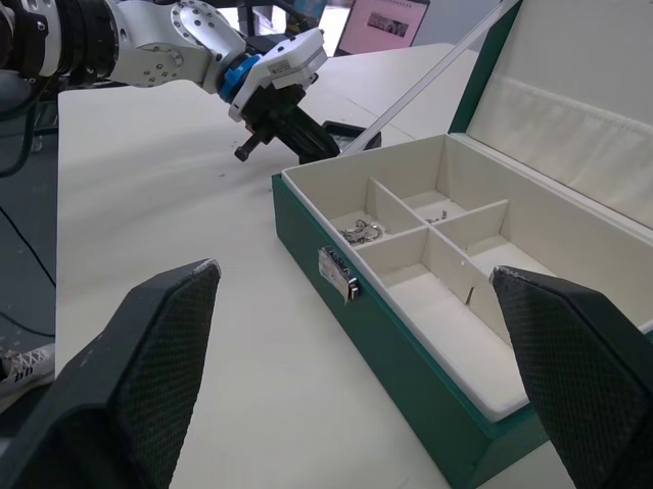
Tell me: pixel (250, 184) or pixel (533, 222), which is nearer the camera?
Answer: From the camera's viewpoint, the closer of pixel (250, 184) and pixel (533, 222) is pixel (533, 222).
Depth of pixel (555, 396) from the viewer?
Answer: The z-distance from the camera to pixel (555, 396) is 7.7 cm.
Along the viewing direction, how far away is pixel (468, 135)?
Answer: The depth at pixel (468, 135) is 36.2 cm.
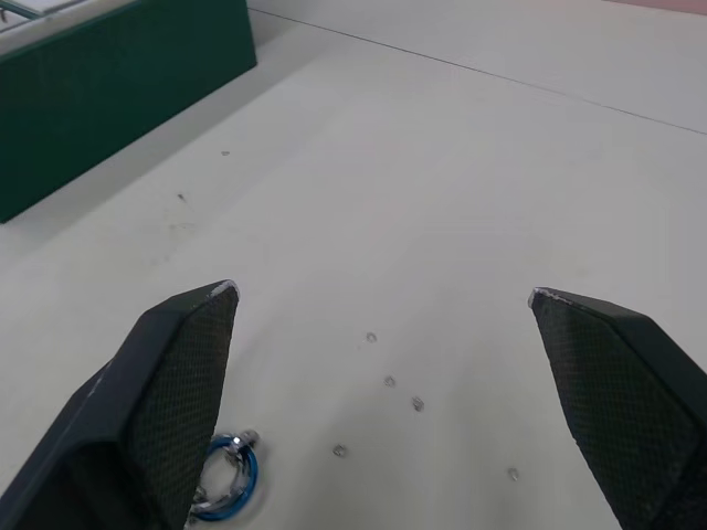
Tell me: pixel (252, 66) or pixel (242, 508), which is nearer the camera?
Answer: From the camera's viewpoint, the closer of pixel (252, 66) and pixel (242, 508) is pixel (242, 508).
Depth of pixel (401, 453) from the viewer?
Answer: The z-distance from the camera to pixel (401, 453) is 12.7 cm.
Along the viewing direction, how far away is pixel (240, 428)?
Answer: The depth at pixel (240, 428) is 13.1 cm.
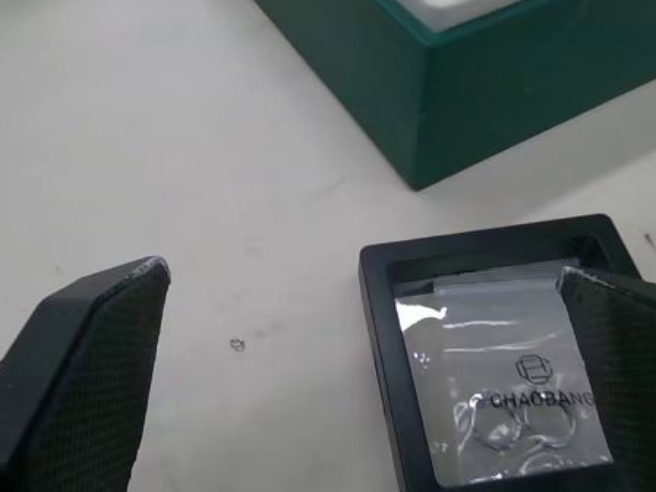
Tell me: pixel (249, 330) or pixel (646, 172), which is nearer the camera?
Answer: From the camera's viewpoint, the closer of pixel (249, 330) and pixel (646, 172) is pixel (249, 330).
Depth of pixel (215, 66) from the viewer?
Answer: The z-distance from the camera to pixel (215, 66) is 22.8 cm.
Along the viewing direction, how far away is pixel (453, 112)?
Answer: The depth at pixel (453, 112) is 16.3 cm.
